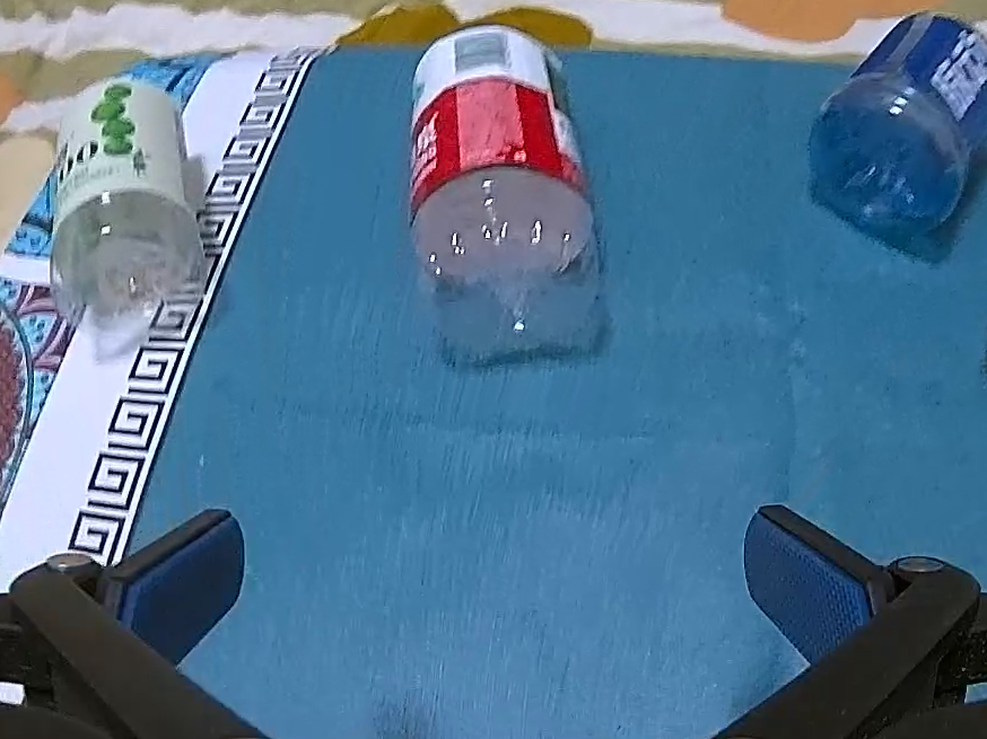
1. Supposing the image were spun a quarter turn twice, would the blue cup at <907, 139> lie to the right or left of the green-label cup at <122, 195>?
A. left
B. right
A.
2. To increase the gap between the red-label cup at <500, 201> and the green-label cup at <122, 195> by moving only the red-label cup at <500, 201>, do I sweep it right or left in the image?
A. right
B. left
A.
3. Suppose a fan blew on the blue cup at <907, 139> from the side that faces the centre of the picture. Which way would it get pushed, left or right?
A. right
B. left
A.
